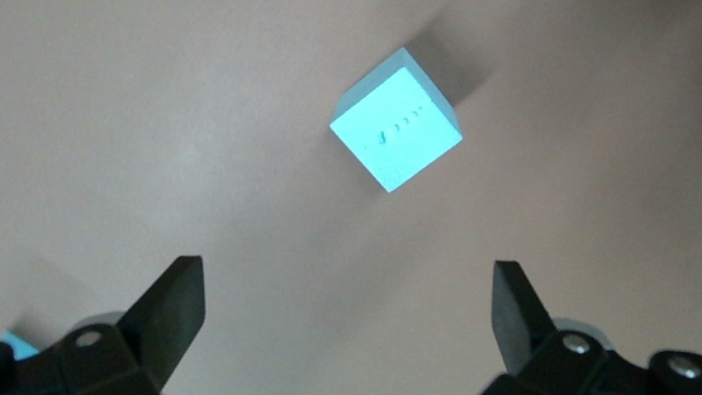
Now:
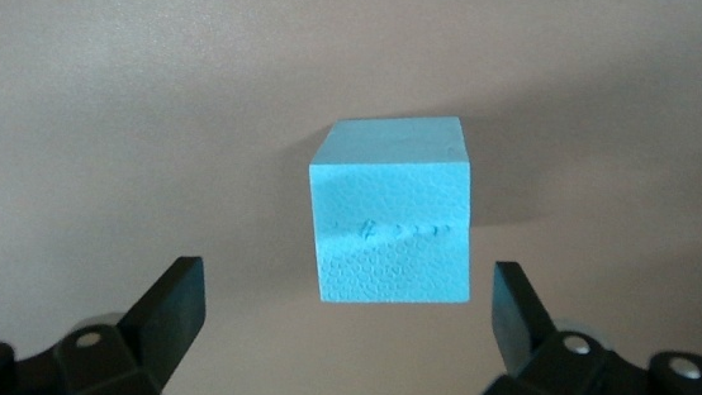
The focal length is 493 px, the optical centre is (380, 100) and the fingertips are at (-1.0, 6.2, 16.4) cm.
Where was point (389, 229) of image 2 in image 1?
[392, 129]
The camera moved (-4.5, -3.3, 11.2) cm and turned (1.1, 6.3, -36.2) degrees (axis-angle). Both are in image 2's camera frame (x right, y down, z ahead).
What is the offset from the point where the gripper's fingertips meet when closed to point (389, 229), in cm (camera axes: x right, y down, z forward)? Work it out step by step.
In image 1: (392, 129)
Lens distortion: small
Without the rotation = (392, 129) rotated by (-1.1, -6.3, 36.2) degrees = (319, 123)
Shift in y = 123 - 229 = -106 px
Pixels from centre = 123 - 100 = 23 px
Depth = (focal length · move down - pixels from centre · move ahead) / shift = (493 · (-3.3) - 23 · 11.2) / (-106) = (-1626.9 - 257.6) / (-106) = -1884.5 / (-106) = 17.8 cm
Right of the camera = (x - centre x) · depth / focal length = (389 - 380) · 17.8 / 493 = 0.3 cm
Down from the camera = (y - centre y) · depth / focal length = (229 - 100) · 17.8 / 493 = 4.7 cm
From the fingertips = (right, down, depth) - fingertips = (0.3, 4.7, 17.8) - (-1.0, 6.2, 16.4) = (1.3, -1.5, 1.4) cm
Between the fingers? no
